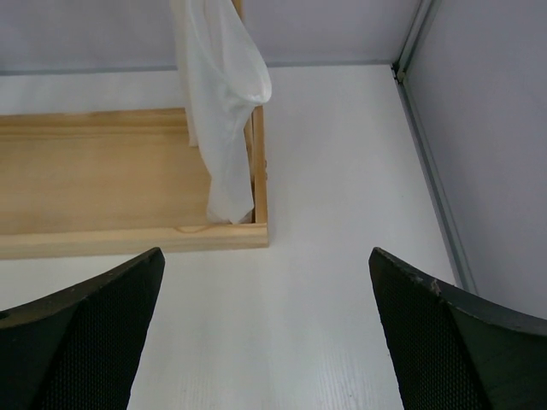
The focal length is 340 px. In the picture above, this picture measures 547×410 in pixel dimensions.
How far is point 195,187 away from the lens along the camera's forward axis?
53.4 centimetres

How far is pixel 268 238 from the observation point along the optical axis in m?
0.495

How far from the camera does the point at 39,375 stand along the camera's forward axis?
6.9 centimetres

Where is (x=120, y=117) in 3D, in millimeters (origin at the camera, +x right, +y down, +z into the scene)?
(-251, -149, 548)

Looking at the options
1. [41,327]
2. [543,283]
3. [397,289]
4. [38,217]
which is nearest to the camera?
[41,327]

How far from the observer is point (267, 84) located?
0.227 m

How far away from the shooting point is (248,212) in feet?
1.372

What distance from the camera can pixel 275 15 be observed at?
24.24 inches

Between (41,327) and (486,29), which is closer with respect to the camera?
(41,327)

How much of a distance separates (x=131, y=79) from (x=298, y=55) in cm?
34.1

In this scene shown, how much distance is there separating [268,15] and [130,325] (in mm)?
640

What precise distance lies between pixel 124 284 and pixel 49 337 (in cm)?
3.7

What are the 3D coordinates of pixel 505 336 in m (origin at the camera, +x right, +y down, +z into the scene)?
(0.045, 0.025, 0.065)

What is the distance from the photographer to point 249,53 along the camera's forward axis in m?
0.212

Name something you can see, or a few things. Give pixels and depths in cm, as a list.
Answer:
- wooden base tray [95, 184]: 53.7 cm
- white garment [220, 110]: 24.0 cm

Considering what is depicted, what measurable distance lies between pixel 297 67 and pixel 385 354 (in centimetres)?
54.2

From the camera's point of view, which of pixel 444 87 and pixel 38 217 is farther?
pixel 444 87

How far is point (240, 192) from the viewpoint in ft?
1.162
